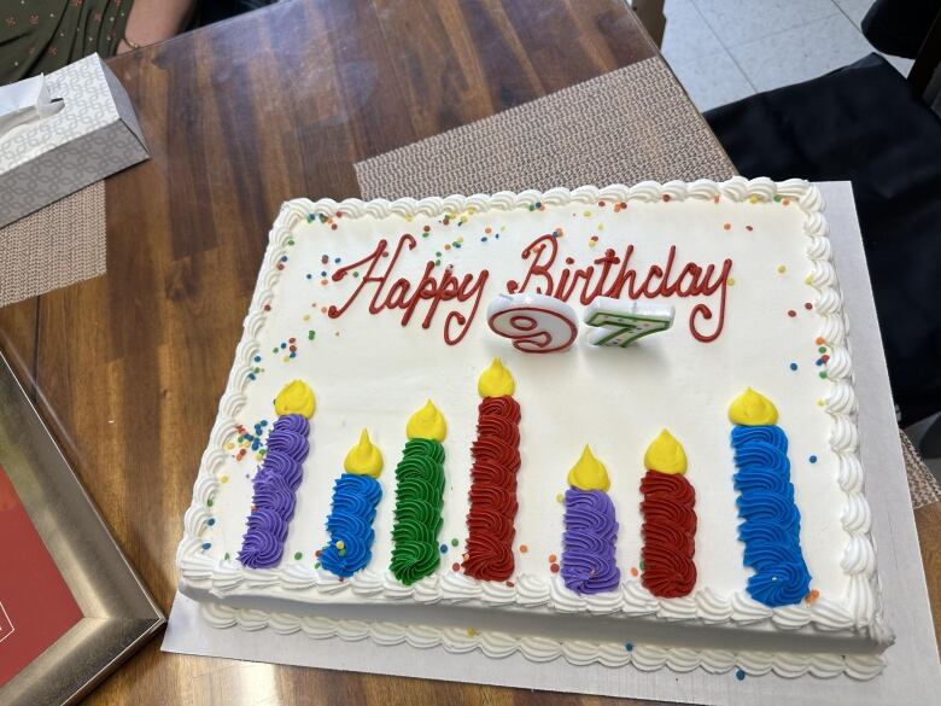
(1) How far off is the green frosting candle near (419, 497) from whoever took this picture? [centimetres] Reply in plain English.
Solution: The camera is separated from the green frosting candle near (419, 497) by 60.6 cm.
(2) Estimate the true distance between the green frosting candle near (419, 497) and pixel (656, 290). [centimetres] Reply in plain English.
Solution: The straight-line distance between the green frosting candle near (419, 497) and pixel (656, 290) is 20.8 cm.
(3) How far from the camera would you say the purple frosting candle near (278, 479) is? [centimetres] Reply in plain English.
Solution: The purple frosting candle near (278, 479) has a depth from the camera of 63.2 cm.
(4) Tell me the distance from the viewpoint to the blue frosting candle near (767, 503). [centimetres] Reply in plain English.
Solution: Measured from the camera, the blue frosting candle near (767, 503) is 56.7 cm away.
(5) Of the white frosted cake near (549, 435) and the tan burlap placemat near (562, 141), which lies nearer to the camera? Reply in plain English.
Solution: Of the white frosted cake near (549, 435) and the tan burlap placemat near (562, 141), the camera is closer to the white frosted cake.
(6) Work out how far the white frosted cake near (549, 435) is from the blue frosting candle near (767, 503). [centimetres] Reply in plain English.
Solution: The distance of the white frosted cake near (549, 435) from the blue frosting candle near (767, 503) is about 13.8 cm.
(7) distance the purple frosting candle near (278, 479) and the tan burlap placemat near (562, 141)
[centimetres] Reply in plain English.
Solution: The tan burlap placemat near (562, 141) lies at a distance from the purple frosting candle near (278, 479) of about 36.4 cm.
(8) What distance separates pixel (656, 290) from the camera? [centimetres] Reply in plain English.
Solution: Pixel (656, 290) has a depth from the camera of 64.7 cm.
